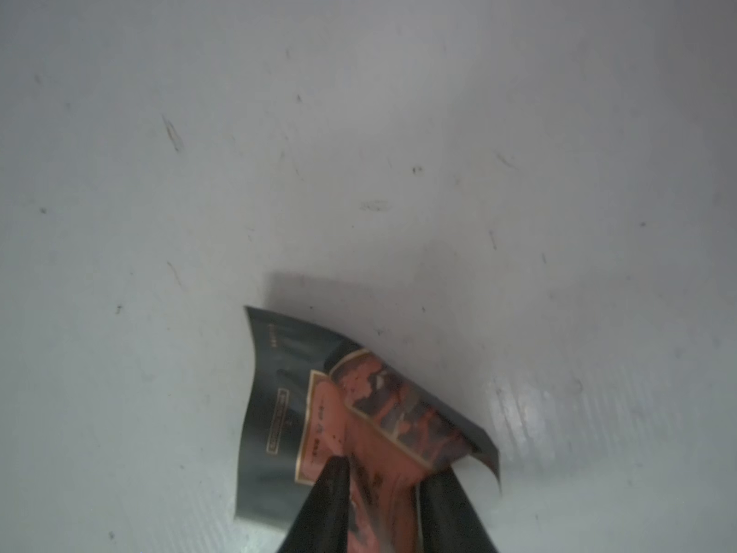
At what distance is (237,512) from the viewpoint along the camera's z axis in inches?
3.73

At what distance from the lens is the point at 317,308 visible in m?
0.098

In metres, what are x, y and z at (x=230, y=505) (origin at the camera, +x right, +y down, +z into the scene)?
(-0.049, 0.076, 0.106)

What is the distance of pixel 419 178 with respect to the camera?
0.093 m

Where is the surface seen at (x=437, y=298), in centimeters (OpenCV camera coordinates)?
(2.1, 0.6, 9.5)

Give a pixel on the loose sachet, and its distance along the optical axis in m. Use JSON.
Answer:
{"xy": [333, 406], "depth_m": 0.084}

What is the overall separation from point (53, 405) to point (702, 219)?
21.6 cm

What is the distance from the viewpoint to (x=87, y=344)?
0.104 metres

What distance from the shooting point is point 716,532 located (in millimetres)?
98

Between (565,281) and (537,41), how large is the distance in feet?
0.203

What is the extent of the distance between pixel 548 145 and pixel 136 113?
125 mm

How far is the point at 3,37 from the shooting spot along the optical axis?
0.316ft

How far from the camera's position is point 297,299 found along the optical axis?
0.321ft

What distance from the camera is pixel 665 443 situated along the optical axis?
0.313ft

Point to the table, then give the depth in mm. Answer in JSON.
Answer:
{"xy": [142, 192], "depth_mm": 98}

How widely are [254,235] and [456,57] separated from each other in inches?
3.00
